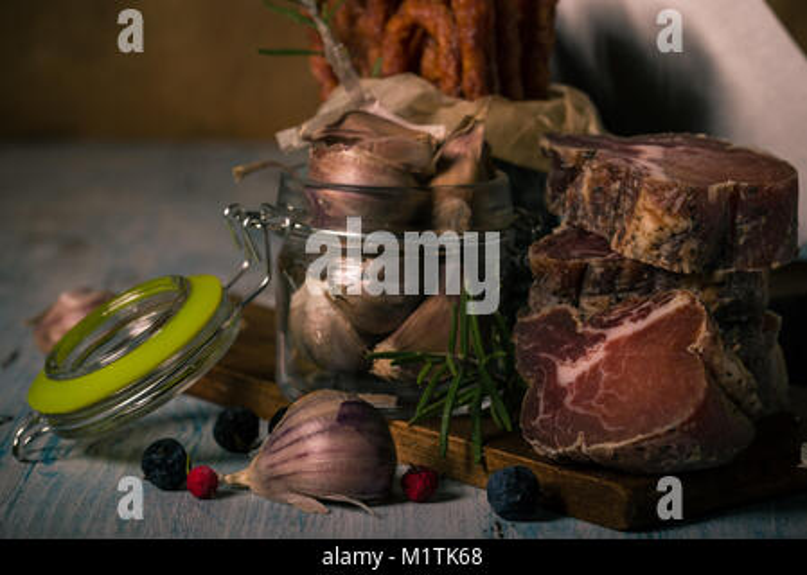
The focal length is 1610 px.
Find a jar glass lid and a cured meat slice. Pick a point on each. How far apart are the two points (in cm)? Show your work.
Jar glass lid: pixel (142, 345), depth ≈ 58.1 cm
Cured meat slice: pixel (676, 200), depth ≈ 54.9 cm
Offset across the image ≈ 19.4 cm
Depth offset = 58.1 − 54.9 = 3.2 cm
Straight-line distance = √(offset across the image² + depth offset²) = √(19.4² + 3.2²) = 19.7 cm
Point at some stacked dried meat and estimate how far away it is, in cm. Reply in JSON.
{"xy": [656, 300], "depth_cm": 55.3}
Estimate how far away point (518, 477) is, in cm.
53.4
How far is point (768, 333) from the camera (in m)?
0.59
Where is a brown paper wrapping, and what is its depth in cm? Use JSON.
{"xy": [450, 114], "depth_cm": 66.0}
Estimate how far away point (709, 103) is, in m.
0.69
